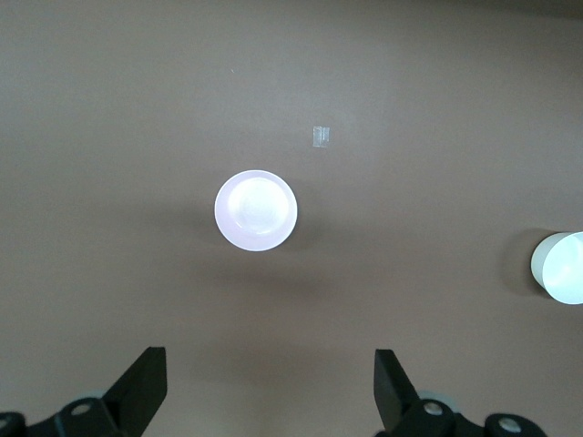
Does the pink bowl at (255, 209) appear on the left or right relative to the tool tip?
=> Left.
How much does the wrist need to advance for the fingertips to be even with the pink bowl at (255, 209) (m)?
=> 0.411 m.
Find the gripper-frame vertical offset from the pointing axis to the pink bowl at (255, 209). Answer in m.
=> 0.047 m up.
